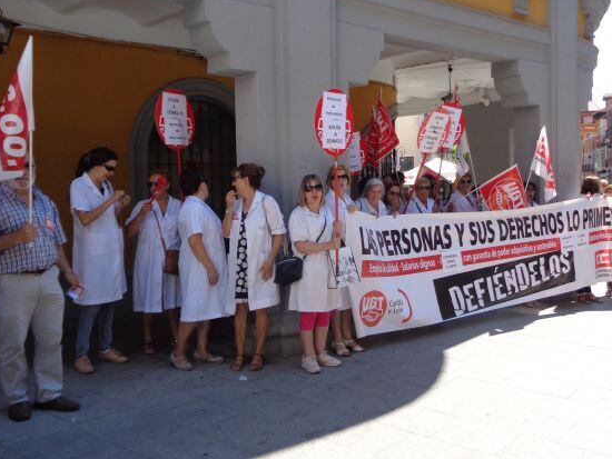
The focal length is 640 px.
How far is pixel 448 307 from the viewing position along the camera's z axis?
22.9 ft

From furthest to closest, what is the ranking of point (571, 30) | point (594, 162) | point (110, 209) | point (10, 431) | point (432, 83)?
point (594, 162) > point (432, 83) > point (571, 30) > point (110, 209) > point (10, 431)

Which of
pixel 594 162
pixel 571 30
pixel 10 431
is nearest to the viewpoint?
pixel 10 431

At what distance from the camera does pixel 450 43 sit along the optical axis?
761cm

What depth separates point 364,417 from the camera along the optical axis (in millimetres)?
4455

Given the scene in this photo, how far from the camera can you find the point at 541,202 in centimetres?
879

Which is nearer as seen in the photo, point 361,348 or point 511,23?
point 361,348

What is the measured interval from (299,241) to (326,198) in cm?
81

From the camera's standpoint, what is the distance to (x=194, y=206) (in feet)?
17.9

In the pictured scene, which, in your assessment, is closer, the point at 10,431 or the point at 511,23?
the point at 10,431

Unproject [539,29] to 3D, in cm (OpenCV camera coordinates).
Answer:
(323, -277, 865)

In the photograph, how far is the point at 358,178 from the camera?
38.0 ft

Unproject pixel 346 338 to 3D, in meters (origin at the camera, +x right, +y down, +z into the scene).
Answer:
(0.40, 1.07, 6.24)

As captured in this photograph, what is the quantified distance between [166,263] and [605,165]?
68226 millimetres

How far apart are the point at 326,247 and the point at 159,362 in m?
1.90

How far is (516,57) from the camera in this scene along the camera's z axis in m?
8.44

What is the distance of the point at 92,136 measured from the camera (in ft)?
26.6

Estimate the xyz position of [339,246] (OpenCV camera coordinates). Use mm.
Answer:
(309, 151, 5745)

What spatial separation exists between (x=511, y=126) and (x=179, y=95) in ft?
27.5

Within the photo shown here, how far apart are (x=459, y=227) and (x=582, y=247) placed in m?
2.27

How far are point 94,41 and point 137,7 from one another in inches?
45.0

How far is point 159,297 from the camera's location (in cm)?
609
